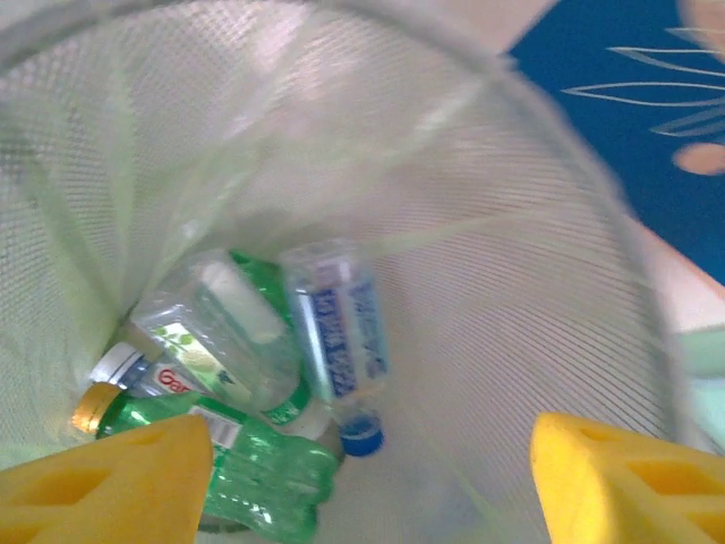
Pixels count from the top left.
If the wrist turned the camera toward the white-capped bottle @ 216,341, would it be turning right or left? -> Left
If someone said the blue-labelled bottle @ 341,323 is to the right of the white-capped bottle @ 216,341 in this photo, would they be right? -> Yes
